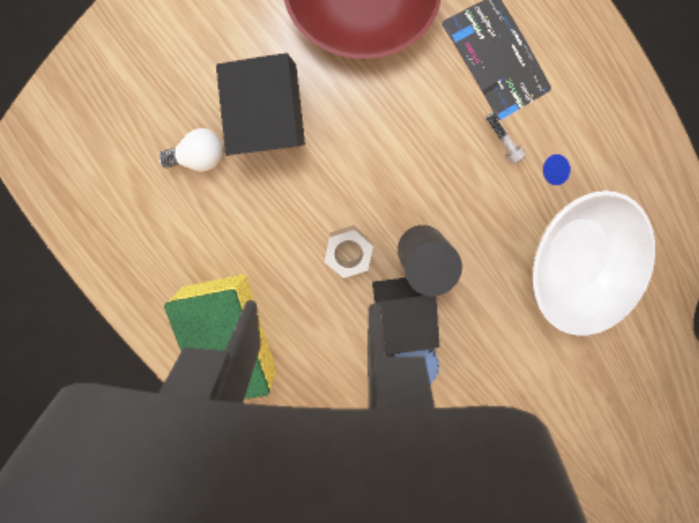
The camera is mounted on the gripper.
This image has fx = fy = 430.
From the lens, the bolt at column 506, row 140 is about 29.5 centimeters away.
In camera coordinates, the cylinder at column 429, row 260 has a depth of 27.9 centimeters.
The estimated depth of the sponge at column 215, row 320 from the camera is 30.3 centimeters.
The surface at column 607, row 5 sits 27.1 centimeters from the camera.
